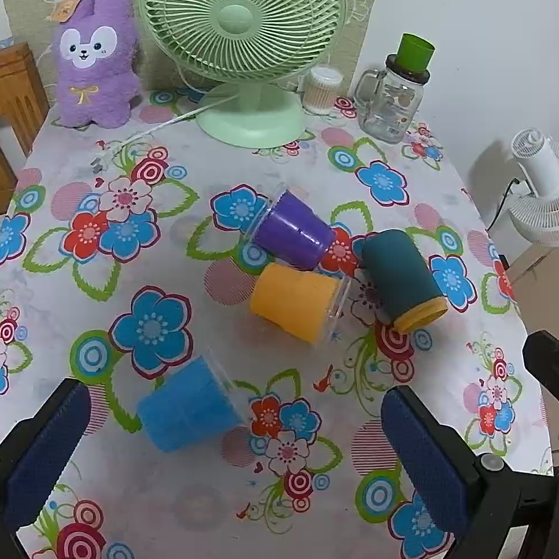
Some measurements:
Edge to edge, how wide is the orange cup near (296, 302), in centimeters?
The orange cup near (296, 302) has a width of 7.4 centimeters.
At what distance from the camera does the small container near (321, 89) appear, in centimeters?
From the viewpoint of this photo, the small container near (321, 89) is 49.3 centimeters away.
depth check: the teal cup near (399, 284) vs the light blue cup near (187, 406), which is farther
Of the teal cup near (399, 284) and the light blue cup near (187, 406), the one farther from the camera is the teal cup.
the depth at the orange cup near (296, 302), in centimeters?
Along the camera's viewing axis, the orange cup near (296, 302) is 30.4 centimeters out.
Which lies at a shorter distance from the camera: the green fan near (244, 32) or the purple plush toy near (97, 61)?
Of the green fan near (244, 32) and the purple plush toy near (97, 61), nearest the camera position is the green fan.
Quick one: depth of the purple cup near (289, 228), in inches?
From the viewpoint of this photo, the purple cup near (289, 228) is 13.6 inches away.
